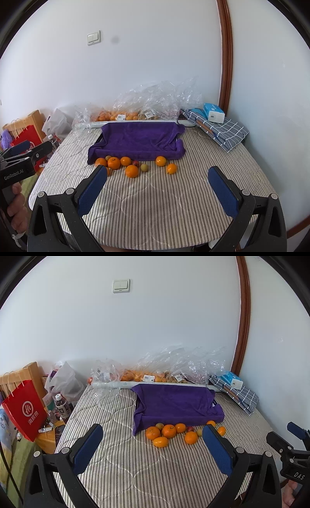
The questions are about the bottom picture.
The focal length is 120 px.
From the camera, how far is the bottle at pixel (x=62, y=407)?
approximately 412 millimeters
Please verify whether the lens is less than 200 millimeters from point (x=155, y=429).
no
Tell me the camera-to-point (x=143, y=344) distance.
approximately 609 millimeters
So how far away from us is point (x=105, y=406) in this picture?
approximately 440 millimeters
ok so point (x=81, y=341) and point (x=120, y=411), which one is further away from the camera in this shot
point (x=81, y=341)
